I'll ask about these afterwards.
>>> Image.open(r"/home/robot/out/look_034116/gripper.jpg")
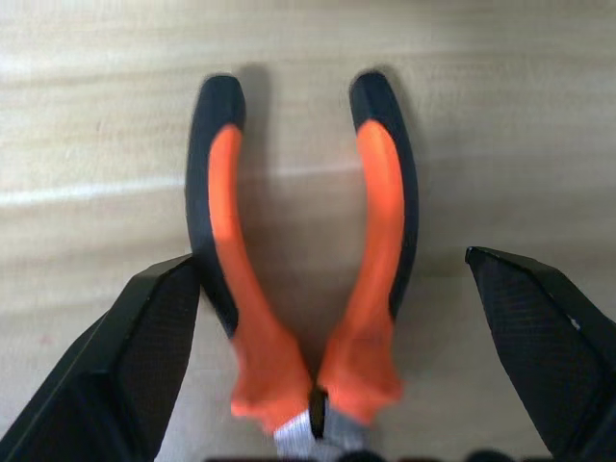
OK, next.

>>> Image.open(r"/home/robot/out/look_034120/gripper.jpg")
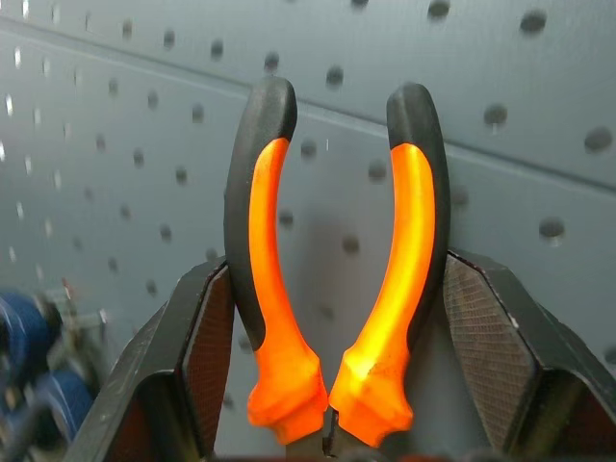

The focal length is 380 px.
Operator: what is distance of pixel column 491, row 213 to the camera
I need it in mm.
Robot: 100 mm
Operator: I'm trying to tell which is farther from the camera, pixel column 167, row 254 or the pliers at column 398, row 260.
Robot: Pixel column 167, row 254
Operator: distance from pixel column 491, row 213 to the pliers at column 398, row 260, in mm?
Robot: 32 mm
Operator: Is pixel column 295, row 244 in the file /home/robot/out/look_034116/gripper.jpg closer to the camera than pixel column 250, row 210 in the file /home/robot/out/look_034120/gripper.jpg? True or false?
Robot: False
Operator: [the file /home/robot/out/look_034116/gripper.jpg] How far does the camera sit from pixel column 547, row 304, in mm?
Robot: 72 mm
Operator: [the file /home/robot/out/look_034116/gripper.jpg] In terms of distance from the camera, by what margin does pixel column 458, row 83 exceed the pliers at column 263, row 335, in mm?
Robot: 32 mm
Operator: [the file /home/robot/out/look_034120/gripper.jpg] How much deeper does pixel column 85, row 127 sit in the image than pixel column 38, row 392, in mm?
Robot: 31 mm
